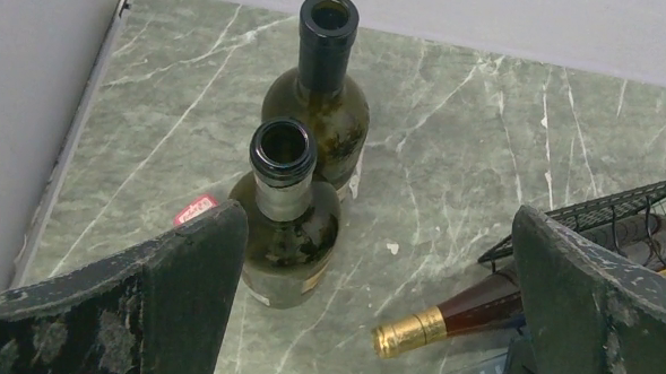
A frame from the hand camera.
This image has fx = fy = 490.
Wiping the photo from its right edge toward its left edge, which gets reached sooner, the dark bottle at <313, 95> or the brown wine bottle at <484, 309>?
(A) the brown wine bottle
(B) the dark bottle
(A) the brown wine bottle
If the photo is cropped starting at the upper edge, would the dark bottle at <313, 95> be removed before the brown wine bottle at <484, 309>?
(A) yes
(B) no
(A) yes
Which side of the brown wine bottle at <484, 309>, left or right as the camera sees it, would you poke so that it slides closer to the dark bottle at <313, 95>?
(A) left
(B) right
(B) right
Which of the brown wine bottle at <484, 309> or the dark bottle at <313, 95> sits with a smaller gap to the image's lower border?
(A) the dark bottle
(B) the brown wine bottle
(B) the brown wine bottle
